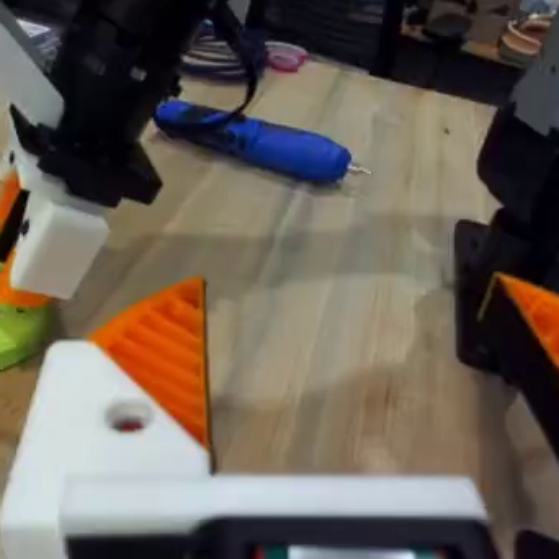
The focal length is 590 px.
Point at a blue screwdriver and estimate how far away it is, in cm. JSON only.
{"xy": [290, 151], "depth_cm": 57.8}
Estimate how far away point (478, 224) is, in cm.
56.3
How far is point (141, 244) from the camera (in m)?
0.48
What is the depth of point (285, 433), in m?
0.35
